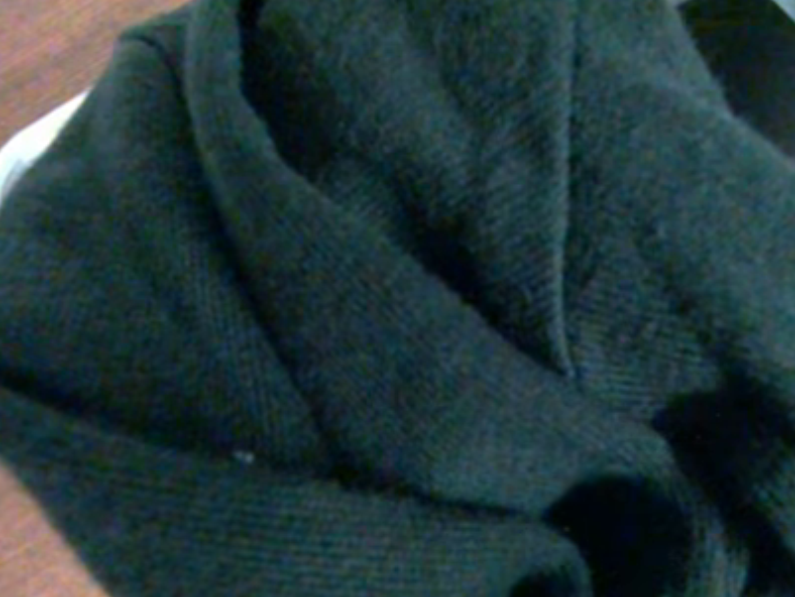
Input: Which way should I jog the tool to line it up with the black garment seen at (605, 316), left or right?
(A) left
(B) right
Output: B
